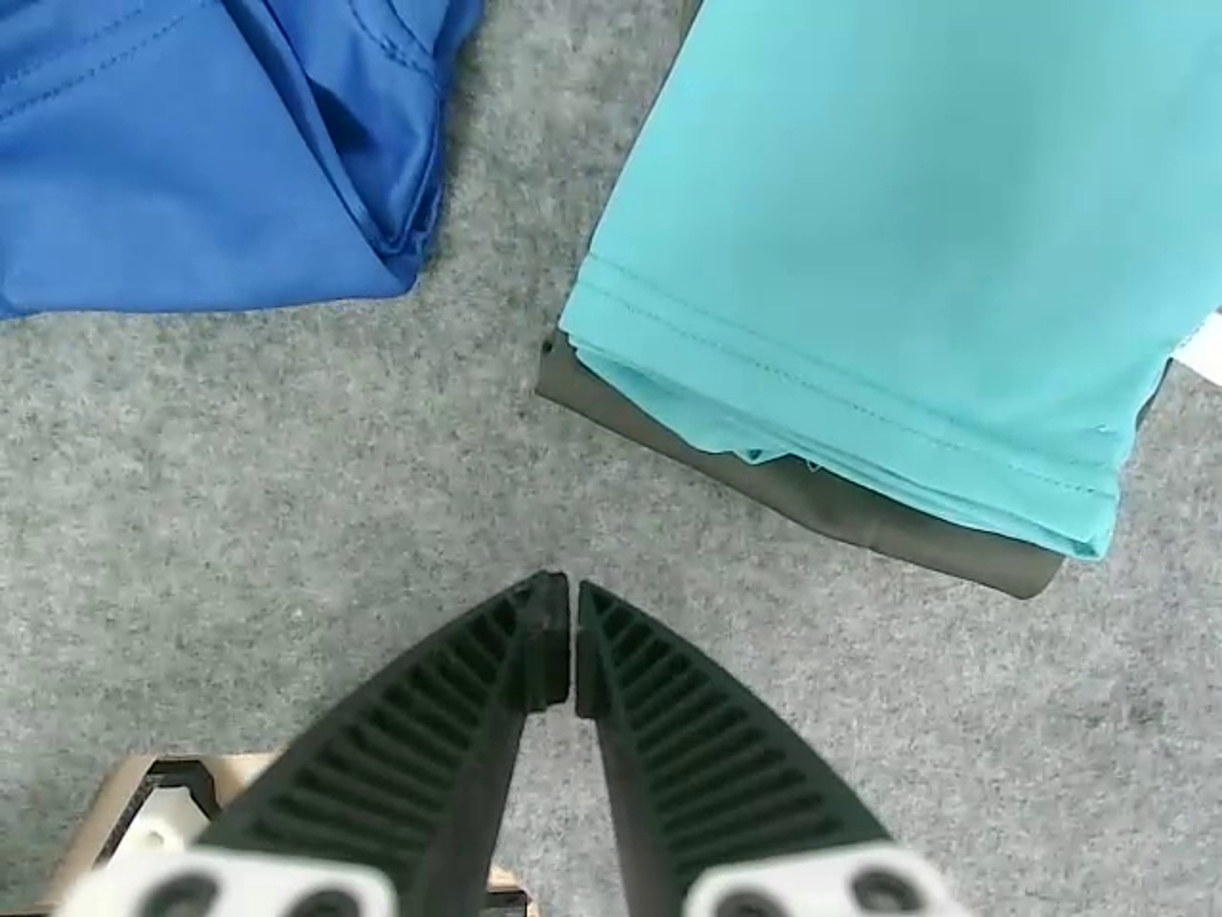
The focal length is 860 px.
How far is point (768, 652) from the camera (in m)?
0.28
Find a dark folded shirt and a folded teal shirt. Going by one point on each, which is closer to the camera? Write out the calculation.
Dark folded shirt: at (821, 501), depth ≈ 23.9 cm
Folded teal shirt: at (917, 251), depth ≈ 19.8 cm
Compare the depths: 19.8 < 23.9
Closer: folded teal shirt
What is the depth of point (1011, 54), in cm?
18.5
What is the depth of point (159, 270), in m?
0.21
